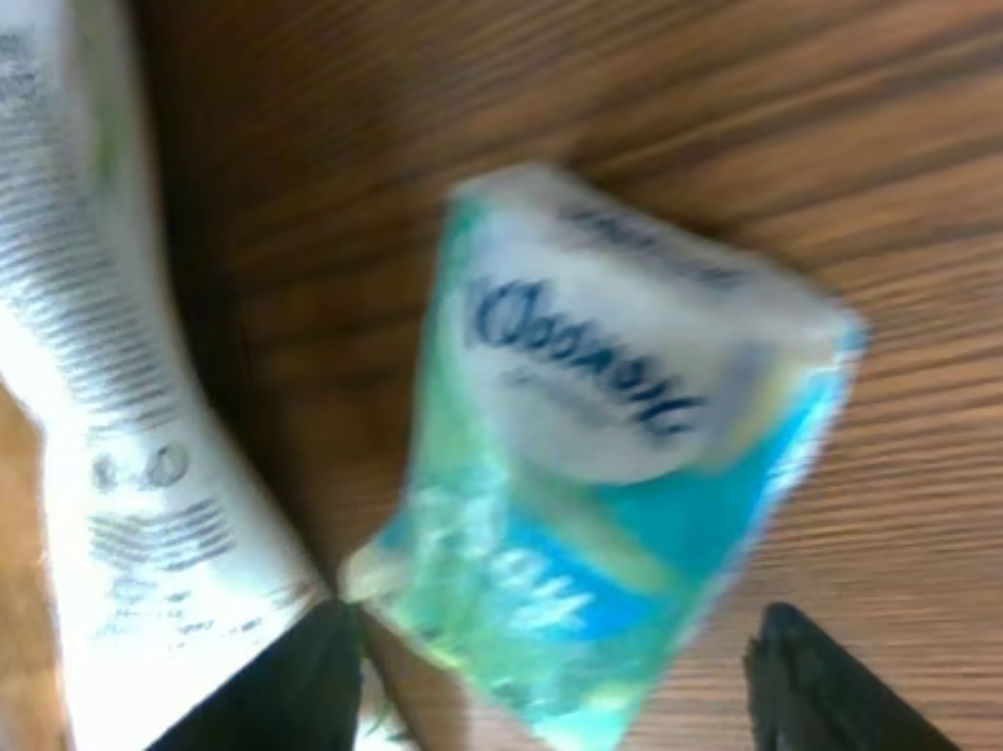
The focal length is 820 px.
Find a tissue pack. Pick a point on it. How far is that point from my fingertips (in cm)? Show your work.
Where the fingertips would meet: at (550, 645), depth: about 9.5 cm
Tissue pack: at (611, 439), depth: about 9.6 cm
Forward = object depth - fingertip depth = 9.6 - 9.5 = 0.1 cm
Right of the fingertips: about 0.7 cm
Down from the fingertips: about -2.4 cm
Total distance = sqrt(forward^2 + right^2 + down^2) = sqrt(0.1^2 + 0.7^2 + (-2.4)^2) = 2.5 cm
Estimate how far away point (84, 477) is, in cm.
14.7
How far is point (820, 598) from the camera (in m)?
0.12
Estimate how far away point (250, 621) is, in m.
0.14
